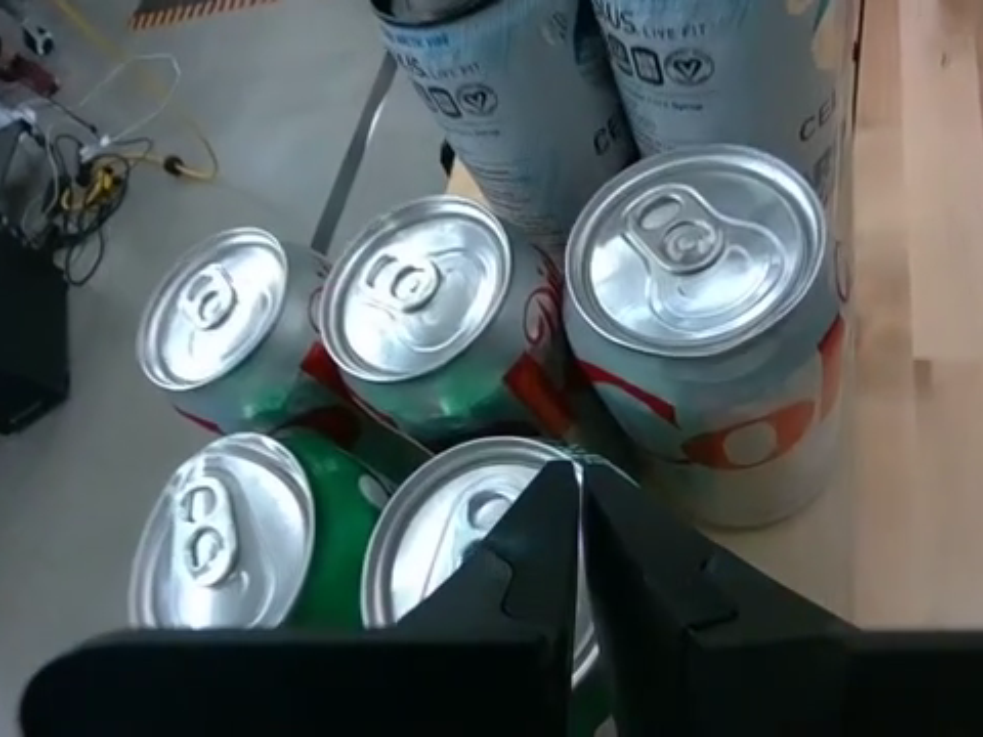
Which direction word would mislead someone about where the silver-topped can at pixel (451,502) is relative to the green can at pixel (254,539), right or left?
Answer:
left
Scanning the photo from left to right, which object comes up first: the green can at pixel (254,539) or the silver-topped can at pixel (451,502)?
Answer:
the green can
In a y-up frame laid over the photo, is the y component of the offset vector from the silver can at pixel (705,320) toward the green can at pixel (254,539) negative or positive?
Answer:
negative
